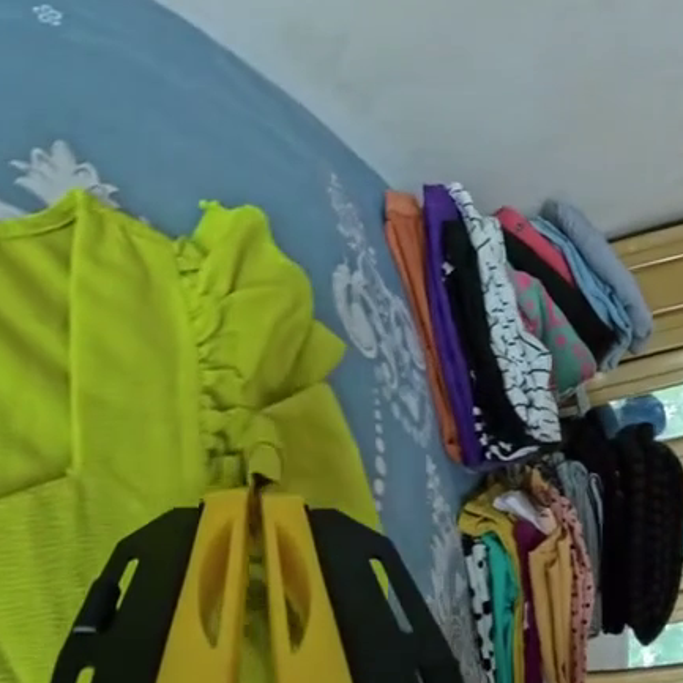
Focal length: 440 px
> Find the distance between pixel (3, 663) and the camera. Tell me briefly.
Approximately 4.0 inches.
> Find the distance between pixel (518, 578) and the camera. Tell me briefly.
Approximately 23.0 inches.
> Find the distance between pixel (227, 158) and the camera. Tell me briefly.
Approximately 16.3 inches.
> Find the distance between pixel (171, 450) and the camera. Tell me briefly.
Approximately 8.5 inches.
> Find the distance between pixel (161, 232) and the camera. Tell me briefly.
Approximately 11.4 inches.
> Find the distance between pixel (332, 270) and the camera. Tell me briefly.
Approximately 20.6 inches.
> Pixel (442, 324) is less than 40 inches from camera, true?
Yes.
